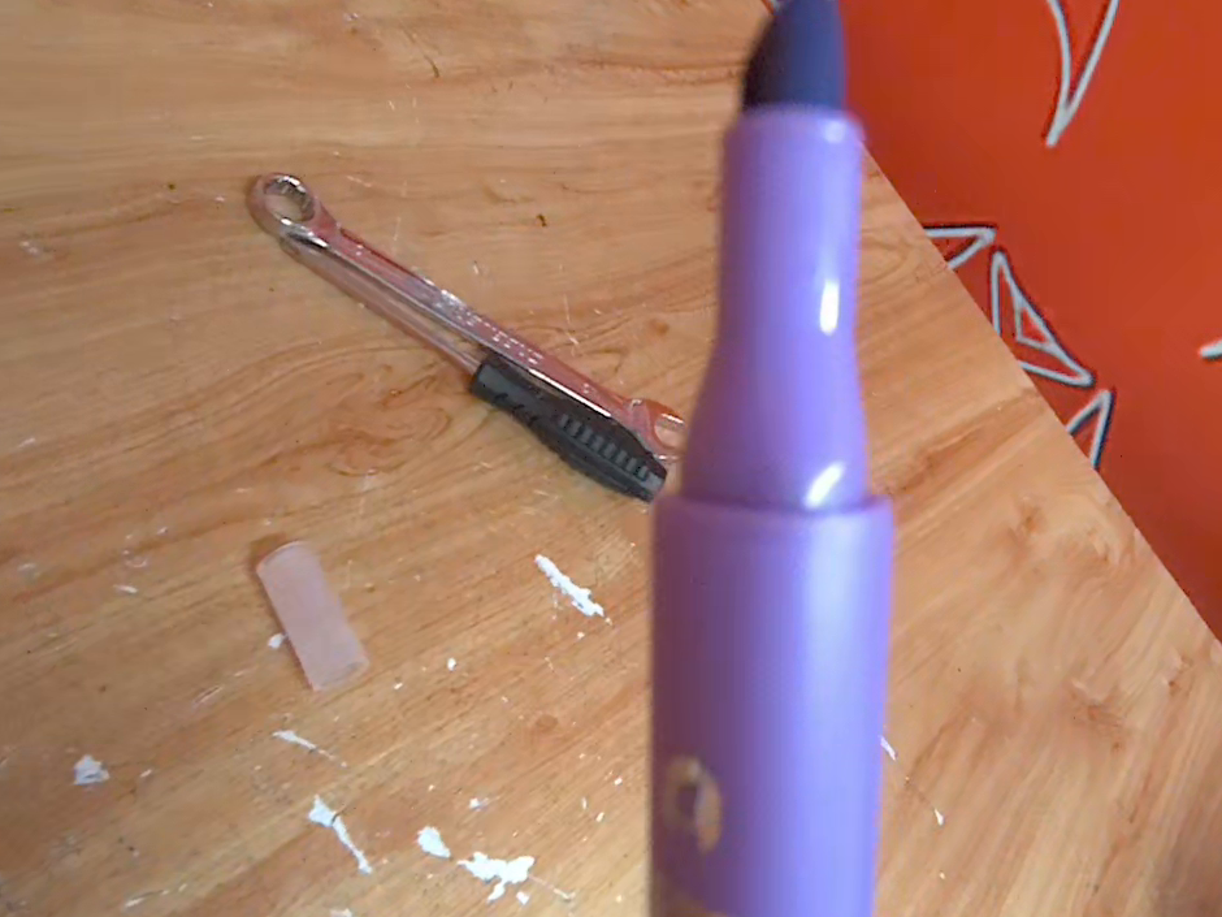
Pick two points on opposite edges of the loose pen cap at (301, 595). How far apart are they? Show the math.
True span ~ 4.0 cm
Endpoints: (278, 545), (343, 684)
Span in the image = sqrt((343 - 278)**2 + (684 - 545)**2) = 153 px
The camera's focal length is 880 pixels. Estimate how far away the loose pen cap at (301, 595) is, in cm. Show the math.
Depth = focal length * true span / span in the image = 880 * 4.0 / 153 = 23.0 cm
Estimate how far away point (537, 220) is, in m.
0.365
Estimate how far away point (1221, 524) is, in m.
0.599
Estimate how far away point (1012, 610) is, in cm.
43.3
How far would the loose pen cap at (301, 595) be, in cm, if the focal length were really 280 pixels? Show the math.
Depth = focal length * true span / span in the image = 280 * 4.0 / 153 = 7.3 cm
